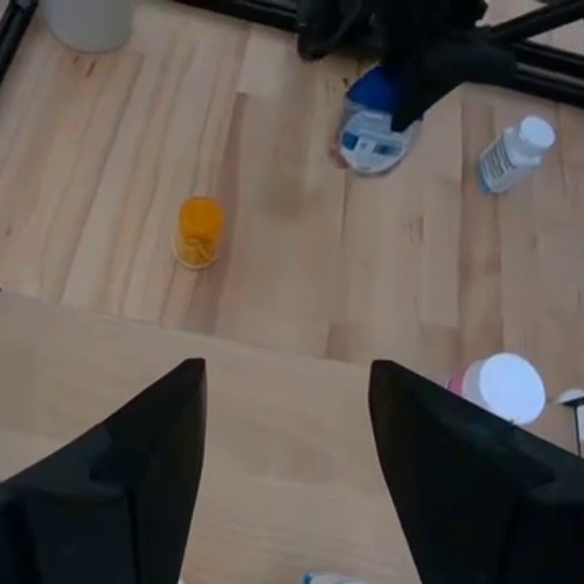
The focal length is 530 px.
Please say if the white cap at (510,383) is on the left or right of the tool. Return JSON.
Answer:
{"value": "right"}
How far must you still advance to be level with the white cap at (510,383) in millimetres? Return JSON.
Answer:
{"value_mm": 150}
